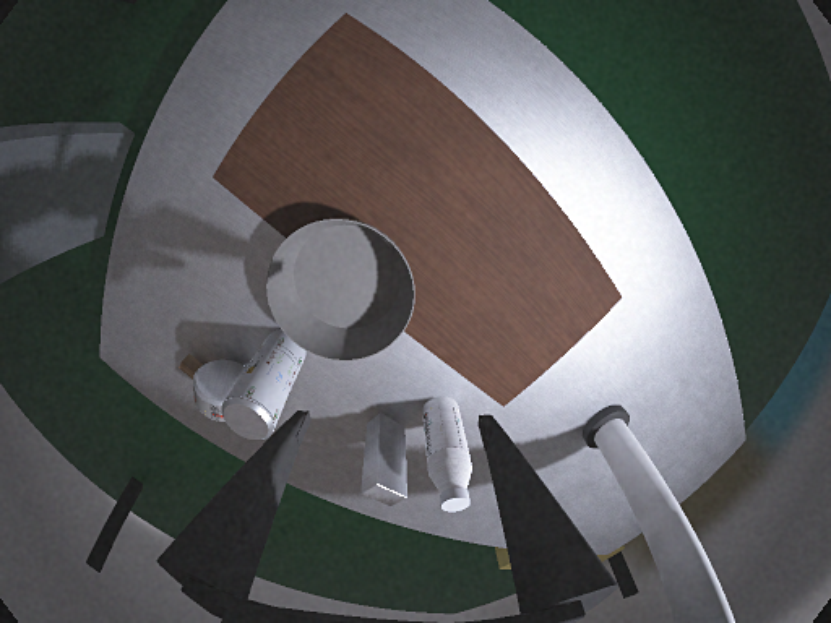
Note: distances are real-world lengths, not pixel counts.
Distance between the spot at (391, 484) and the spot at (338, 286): 229 mm
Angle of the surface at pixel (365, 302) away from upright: 90 deg
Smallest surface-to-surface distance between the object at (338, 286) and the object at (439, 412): 122 mm
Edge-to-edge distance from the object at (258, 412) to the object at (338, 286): 21 mm
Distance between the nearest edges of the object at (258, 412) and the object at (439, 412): 167 mm
